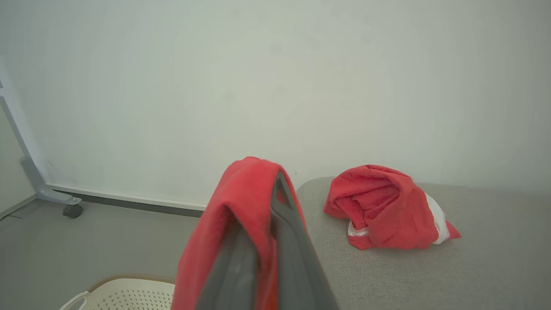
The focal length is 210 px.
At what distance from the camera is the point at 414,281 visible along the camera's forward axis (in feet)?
0.90

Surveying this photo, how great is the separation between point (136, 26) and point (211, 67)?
0.24m

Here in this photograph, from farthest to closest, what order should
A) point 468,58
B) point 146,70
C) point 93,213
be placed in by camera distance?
1. point 93,213
2. point 146,70
3. point 468,58

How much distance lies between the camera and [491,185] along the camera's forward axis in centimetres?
61.6

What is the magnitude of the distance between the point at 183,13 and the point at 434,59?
0.65 metres

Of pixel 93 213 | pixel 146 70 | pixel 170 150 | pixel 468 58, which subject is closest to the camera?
pixel 468 58

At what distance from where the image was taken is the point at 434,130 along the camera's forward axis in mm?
576

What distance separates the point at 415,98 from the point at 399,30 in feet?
0.57

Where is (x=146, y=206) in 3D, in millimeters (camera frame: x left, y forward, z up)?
(537, 857, -141)

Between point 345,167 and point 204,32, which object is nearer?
point 204,32

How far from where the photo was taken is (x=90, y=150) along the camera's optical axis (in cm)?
76.9

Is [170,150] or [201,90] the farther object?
[170,150]

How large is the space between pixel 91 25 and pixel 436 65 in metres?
0.96

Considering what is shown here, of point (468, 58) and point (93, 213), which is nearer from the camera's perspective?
point (468, 58)

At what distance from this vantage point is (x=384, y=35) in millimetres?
495

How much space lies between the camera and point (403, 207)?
28.2 centimetres

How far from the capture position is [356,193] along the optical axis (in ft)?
1.07

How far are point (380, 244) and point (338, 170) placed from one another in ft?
1.27

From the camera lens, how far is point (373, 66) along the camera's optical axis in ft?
1.74

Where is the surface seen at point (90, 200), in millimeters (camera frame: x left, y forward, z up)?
(805, 876, -121)

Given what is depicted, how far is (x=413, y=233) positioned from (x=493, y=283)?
12.2cm

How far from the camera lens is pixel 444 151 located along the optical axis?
597mm

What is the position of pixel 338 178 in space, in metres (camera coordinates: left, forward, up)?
(-0.108, 0.360, -0.009)
